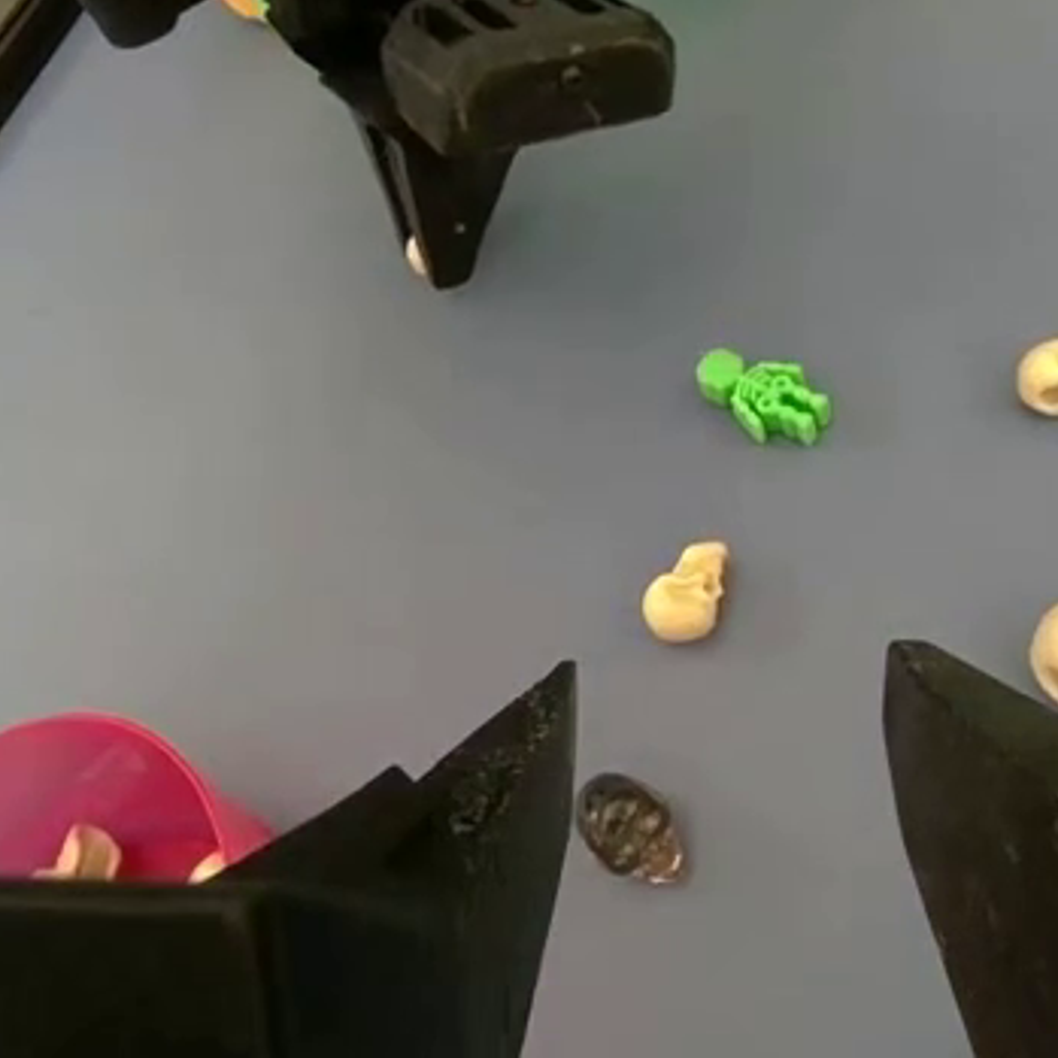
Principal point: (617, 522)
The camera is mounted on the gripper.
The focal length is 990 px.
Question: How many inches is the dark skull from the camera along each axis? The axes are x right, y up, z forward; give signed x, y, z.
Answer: (0.1, -2.4, 7.6)

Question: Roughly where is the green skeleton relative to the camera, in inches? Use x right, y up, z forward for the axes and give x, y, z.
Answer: (1.4, 1.1, 9.2)

